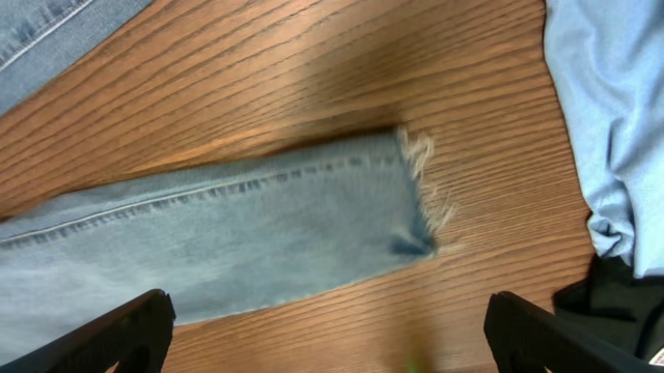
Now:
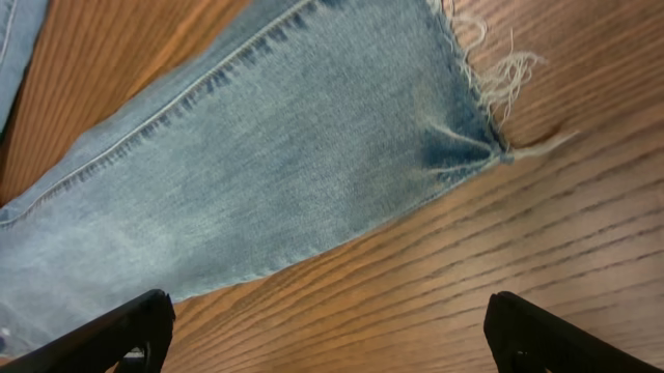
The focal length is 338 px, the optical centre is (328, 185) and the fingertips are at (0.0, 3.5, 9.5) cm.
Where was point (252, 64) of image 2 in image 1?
[284, 181]
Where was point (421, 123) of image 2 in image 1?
[394, 231]
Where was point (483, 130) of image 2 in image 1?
[427, 237]
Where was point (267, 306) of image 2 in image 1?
[237, 326]
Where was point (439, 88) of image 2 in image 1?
[408, 215]
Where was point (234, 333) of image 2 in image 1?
[199, 343]
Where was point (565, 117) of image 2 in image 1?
[463, 234]
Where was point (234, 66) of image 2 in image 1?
[269, 180]
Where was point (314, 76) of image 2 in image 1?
[329, 195]
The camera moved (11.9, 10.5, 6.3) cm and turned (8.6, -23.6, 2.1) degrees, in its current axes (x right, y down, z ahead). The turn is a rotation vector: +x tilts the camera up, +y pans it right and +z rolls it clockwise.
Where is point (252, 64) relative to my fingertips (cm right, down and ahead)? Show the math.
Match in image 1: (284, 181)
Lens distortion: small
Without the rotation = (284, 181) rotated by (-8.6, 23.6, -2.1) degrees = (427, 233)
Disparity in x = 427 - 252 = 175 px
Pixels from centre = 427 - 328 = 99 px
Depth = (focal length × move right - pixels from centre × move ahead) / disparity = (338 × 11.9 - 99 × 6.3) / 175 = (4022.2 - 623.7) / 175 = 3398.5 / 175 = 19.4 cm
Right of the camera = (x - centre x) × depth / focal length = (252 - 328) × 19.4 / 338 = -4.4 cm
Down from the camera = (y - centre y) × depth / focal length = (64 - 185) × 19.4 / 338 = -6.9 cm
From the fingertips = (right, down, depth) - fingertips = (-4.4, -6.9, 19.4) - (0.0, 3.5, 9.5) = (-4.4, -10.4, 9.9) cm
Is that point where the fingertips would close? no
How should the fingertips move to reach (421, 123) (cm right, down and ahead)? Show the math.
Match in image 1: (394, 231)
Lens distortion: small
Without the rotation = (394, 231) rotated by (-8.6, 23.6, -2.1) degrees = (571, 294)
Disparity in y = 294 - 123 = 171 px
Pixels from centre = 294 - 185 = 109 px
Depth = (focal length × move down - pixels from centre × move ahead) / disparity = (338 × 10.5 - 109 × 6.3) / 171 = (3549 - 686.7) / 171 = 2862.3 / 171 = 16.7 cm
Right of the camera = (x - centre x) × depth / focal length = (421 - 328) × 16.7 / 338 = 4.6 cm
Down from the camera = (y - centre y) × depth / focal length = (123 - 185) × 16.7 / 338 = -3.1 cm
From the fingertips = (right, down, depth) - fingertips = (4.6, -3.1, 16.7) - (0.0, 3.5, 9.5) = (4.6, -6.6, 7.2) cm
Is that point where the fingertips would close? no
